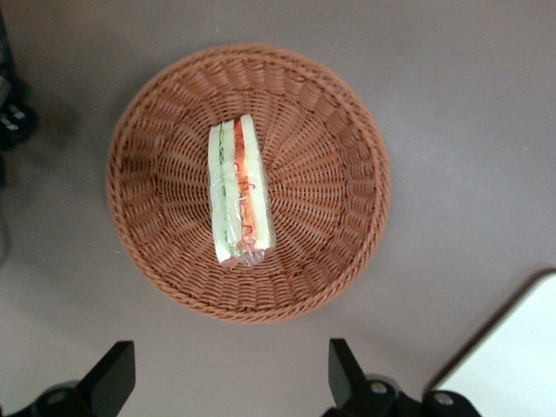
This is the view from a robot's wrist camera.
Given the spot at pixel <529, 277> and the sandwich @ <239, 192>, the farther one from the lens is the spot at pixel <529, 277>.
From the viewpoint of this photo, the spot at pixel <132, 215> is 360 millimetres away.
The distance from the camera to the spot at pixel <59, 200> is 403 millimetres.
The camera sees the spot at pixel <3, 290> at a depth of 429 millimetres.
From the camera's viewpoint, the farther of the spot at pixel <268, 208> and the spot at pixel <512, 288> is the spot at pixel <512, 288>.
